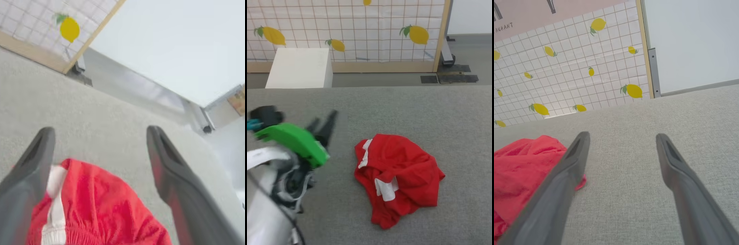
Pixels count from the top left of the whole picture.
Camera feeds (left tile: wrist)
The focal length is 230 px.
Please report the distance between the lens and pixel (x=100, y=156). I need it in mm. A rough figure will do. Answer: 347 millimeters
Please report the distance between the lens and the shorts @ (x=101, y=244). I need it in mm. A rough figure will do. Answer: 219 millimeters
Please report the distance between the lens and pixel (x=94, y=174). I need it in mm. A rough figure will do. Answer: 261 millimeters
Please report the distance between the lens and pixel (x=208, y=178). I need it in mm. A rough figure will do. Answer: 593 millimeters
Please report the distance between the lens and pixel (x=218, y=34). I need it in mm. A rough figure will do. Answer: 1309 millimeters
